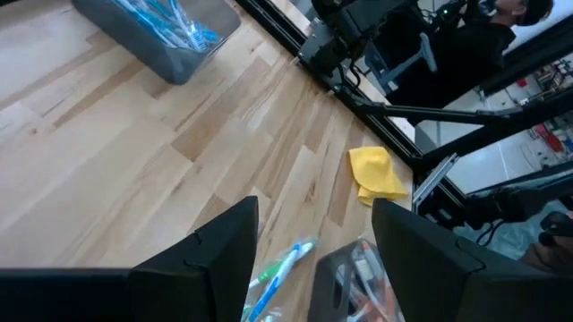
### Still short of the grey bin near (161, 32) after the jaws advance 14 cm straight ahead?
Yes

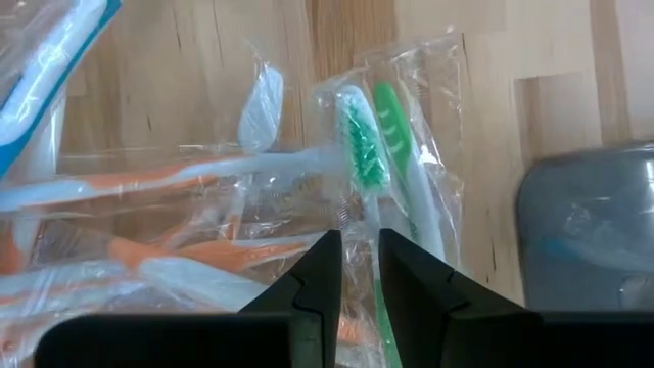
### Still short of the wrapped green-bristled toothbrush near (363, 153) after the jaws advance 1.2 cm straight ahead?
Yes

